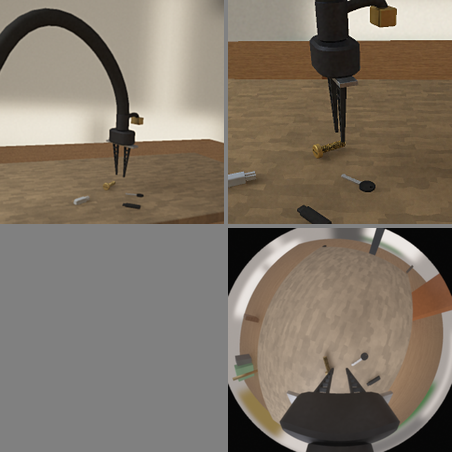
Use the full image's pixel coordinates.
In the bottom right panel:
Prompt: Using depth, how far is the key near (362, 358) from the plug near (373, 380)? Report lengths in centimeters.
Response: ~9.0 centimeters

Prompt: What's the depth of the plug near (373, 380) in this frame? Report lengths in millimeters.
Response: 196 millimeters from the camera.

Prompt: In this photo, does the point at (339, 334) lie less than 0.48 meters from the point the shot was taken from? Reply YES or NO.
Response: YES

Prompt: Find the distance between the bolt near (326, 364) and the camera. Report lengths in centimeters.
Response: Depth: 19.1 centimeters.

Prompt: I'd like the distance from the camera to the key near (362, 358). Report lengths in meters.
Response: 0.202 meters, roughly.

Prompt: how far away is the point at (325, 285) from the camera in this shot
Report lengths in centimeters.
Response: Close to 20.8 centimeters.

